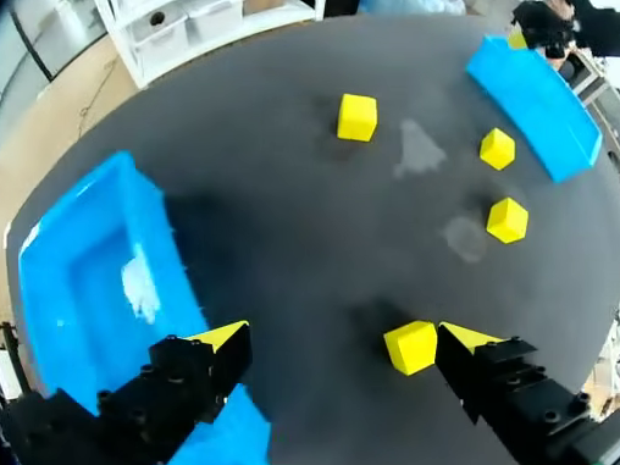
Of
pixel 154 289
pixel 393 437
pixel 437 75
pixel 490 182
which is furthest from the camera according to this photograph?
pixel 437 75

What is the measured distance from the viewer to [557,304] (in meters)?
0.192

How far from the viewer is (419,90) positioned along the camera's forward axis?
0.835 ft

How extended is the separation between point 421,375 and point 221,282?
0.180m

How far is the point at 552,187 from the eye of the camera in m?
0.233

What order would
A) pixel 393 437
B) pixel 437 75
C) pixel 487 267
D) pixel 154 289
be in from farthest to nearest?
pixel 437 75
pixel 487 267
pixel 393 437
pixel 154 289

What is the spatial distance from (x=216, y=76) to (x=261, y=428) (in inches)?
13.67

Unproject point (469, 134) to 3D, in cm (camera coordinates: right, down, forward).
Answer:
(18.2, -11.6, 24.2)

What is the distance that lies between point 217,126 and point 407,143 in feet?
0.619

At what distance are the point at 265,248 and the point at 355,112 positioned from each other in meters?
0.137

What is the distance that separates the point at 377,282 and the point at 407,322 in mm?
42

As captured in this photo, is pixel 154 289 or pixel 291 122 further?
pixel 291 122

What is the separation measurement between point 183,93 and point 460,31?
0.499 m

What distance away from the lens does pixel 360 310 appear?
190mm

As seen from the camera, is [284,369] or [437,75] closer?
[284,369]

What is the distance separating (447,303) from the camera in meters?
0.193

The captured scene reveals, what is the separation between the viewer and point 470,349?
0.070 m

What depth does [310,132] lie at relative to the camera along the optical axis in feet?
0.752

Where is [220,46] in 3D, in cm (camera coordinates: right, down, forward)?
(-55.7, -105.6, 113.6)

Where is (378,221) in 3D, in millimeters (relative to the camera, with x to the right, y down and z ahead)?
(57, -9, 209)

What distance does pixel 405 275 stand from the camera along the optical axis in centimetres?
19.8

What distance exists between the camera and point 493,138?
0.210 m

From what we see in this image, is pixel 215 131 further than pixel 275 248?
Yes
